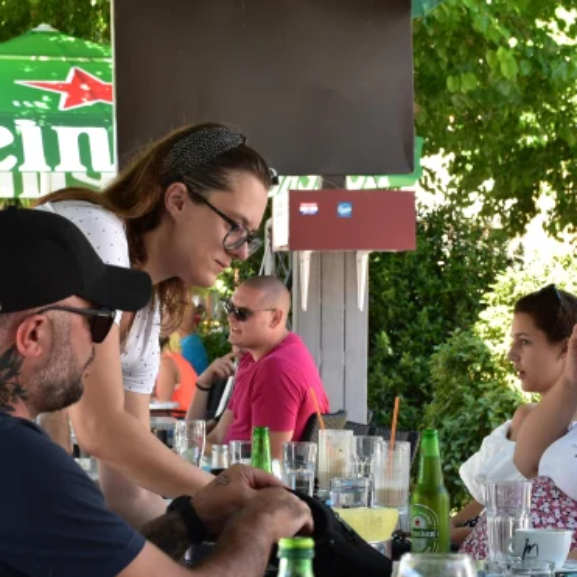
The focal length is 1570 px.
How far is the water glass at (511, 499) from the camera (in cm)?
356.2
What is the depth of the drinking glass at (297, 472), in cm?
506.6
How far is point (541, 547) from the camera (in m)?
3.512
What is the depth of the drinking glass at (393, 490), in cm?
468.8
